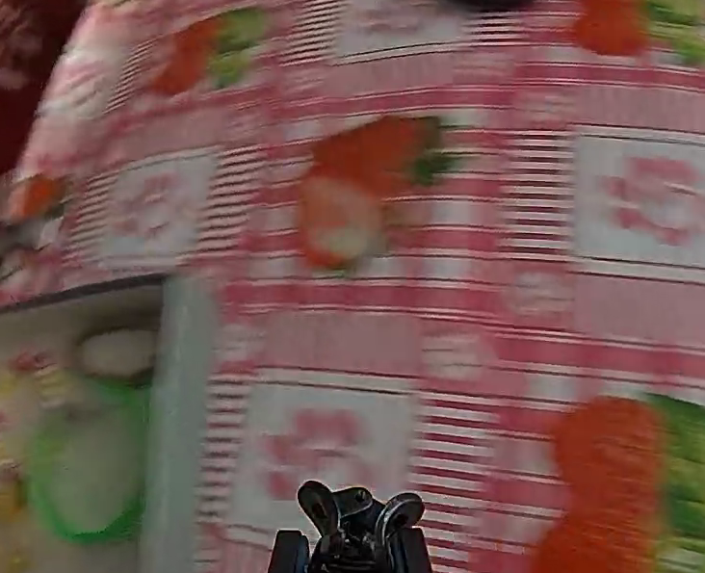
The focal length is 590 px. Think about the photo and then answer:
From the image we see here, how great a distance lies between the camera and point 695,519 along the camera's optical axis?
0.168 metres

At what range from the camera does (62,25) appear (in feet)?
2.717

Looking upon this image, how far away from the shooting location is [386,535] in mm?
111

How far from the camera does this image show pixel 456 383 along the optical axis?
0.218m

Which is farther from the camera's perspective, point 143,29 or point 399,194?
point 143,29

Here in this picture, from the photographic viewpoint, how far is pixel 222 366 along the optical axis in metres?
0.259

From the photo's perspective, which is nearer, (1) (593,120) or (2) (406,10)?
(1) (593,120)

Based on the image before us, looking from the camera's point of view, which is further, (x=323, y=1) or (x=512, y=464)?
(x=323, y=1)

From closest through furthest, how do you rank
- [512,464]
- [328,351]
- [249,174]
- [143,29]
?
1. [512,464]
2. [328,351]
3. [249,174]
4. [143,29]

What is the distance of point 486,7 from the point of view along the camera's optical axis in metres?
0.294

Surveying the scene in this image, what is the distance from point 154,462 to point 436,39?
0.247 m

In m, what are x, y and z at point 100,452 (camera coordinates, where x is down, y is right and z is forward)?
(0.075, -0.121, 0.257)

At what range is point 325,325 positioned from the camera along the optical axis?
249mm

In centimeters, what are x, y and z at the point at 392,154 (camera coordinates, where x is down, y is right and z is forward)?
(-6.2, 1.8, 27.3)

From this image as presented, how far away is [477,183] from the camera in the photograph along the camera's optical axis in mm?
251

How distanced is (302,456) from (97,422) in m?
0.111

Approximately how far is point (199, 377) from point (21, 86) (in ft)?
2.989

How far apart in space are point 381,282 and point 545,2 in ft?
0.604

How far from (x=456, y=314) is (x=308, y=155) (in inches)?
4.57

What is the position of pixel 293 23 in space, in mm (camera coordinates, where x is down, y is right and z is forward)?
(-166, -35, 343)

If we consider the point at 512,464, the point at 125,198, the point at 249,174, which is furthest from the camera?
the point at 125,198

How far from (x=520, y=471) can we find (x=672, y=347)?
74 millimetres

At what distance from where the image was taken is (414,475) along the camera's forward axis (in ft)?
0.689
